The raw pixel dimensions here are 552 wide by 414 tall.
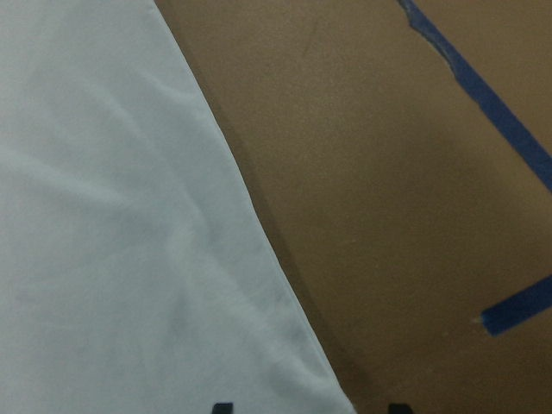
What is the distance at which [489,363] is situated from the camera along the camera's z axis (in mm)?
156

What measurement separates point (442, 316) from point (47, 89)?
27.0cm

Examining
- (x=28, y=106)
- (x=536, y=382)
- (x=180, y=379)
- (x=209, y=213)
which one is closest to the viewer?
(x=536, y=382)

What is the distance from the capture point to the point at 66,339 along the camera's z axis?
0.20 metres

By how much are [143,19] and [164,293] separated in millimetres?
180

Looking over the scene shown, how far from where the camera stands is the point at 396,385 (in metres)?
0.16

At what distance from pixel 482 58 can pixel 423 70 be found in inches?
1.10

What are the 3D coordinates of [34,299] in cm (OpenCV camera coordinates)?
(-13.0, 5.1, 21.4)

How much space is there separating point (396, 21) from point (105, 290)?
0.21 metres

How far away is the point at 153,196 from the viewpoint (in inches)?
8.53

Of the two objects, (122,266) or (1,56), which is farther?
(1,56)

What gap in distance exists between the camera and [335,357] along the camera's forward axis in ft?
0.56

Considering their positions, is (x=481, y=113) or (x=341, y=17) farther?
(x=341, y=17)

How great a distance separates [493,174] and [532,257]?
0.04 m

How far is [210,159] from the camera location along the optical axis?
21.5 centimetres

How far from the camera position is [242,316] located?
0.18m

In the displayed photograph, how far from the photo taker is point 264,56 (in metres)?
0.23

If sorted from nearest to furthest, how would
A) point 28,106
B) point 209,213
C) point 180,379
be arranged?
point 180,379 < point 209,213 < point 28,106

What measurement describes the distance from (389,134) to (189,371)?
14.7cm

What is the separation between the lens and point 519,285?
0.16m

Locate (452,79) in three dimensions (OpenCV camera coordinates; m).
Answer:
(0.087, -0.062, 0.197)

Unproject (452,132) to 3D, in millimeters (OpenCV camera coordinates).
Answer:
(83, -35, 189)

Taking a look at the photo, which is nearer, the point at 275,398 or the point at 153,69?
the point at 275,398
